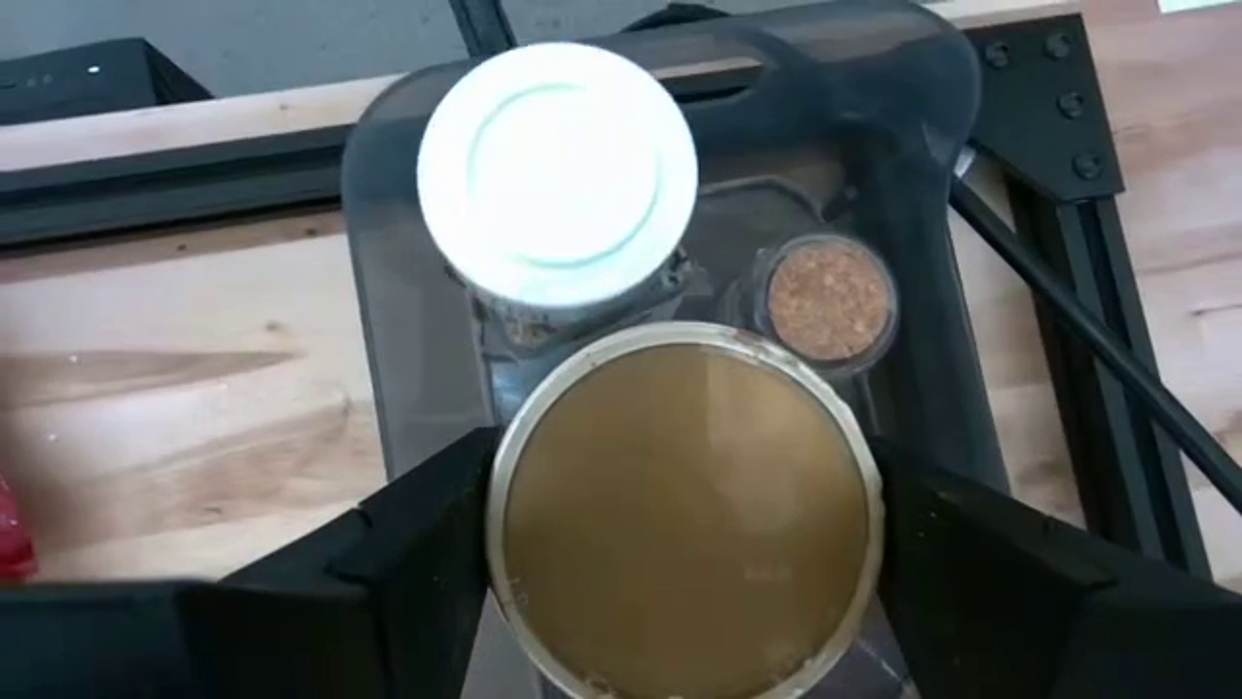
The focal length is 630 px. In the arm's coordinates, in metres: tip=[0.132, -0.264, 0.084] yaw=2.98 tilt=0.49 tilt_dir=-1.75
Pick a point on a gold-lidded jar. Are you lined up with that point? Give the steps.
Gold-lidded jar: pixel (678, 505)
Going straight down, the gripper lands at: (682, 459)
Error right in the picture ≈ -0.002 m
Error up in the picture ≈ -0.006 m
Picture right, in the arm's axes = (cos(yaw), sin(yaw)) = (cos(2.98), sin(2.98)) = (-0.987, 0.161)
Picture up, in the arm's axes = (-sin(yaw), cos(yaw)) = (-0.161, -0.987)
Move = error right · picture right + error up · picture up = -0.002 · (-0.987, 0.161) + (-0.006) · (-0.161, -0.987) = (0.003, 0.006) m
Target = tip + move = (0.132, -0.264) + (0.003, 0.006) = (0.135, -0.258) m
Distance to move = √(0.003² + 0.006²) = 0.007 m
Lined up (within 0.02 m)? 0.007 < 0.02, so yes
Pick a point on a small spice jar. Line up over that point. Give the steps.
Small spice jar: pixel (829, 298)
Going straight down, the gripper lands at: (682, 459)
Error right in the picture ≈ 0.041 m
Error up in the picture ≈ 0.037 m
Picture right, in the arm's axes = (cos(yaw), sin(yaw)) = (cos(2.98), sin(2.98)) = (-0.987, 0.161)
Picture up, in the arm's axes = (-sin(yaw), cos(yaw)) = (-0.161, -0.987)
Move = error right · picture right + error up · picture up = 0.041 · (-0.987, 0.161) + 0.037 · (-0.161, -0.987) = (-0.046, -0.030) m
Target = tip + move = (0.132, -0.264) + (-0.046, -0.030) = (0.086, -0.294) m
Distance to move = √((-0.046)² + (-0.030)²) = 0.055 m
Lined up before the move (within 0.02 m)? 0.055 ≥ 0.02, so no
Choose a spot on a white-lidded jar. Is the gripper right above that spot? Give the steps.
White-lidded jar: pixel (559, 173)
Going straight down, the gripper lands at: (682, 459)
Error right in the picture ≈ -0.021 m
Error up in the picture ≈ 0.045 m
Picture right, in the arm's axes = (cos(yaw), sin(yaw)) = (cos(2.98), sin(2.98)) = (-0.987, 0.161)
Picture up, in the arm's axes = (-sin(yaw), cos(yaw)) = (-0.161, -0.987)
Move = error right · picture right + error up · picture up = -0.021 · (-0.987, 0.161) + 0.045 · (-0.161, -0.987) = (0.013, -0.048) m
Target = tip + move = (0.132, -0.264) + (0.013, -0.048) = (0.145, -0.312) m
Distance to move = √(0.013² + (-0.048)²) = 0.050 m
Lined up (within 0.02 m)? 0.050 ≥ 0.02, so no
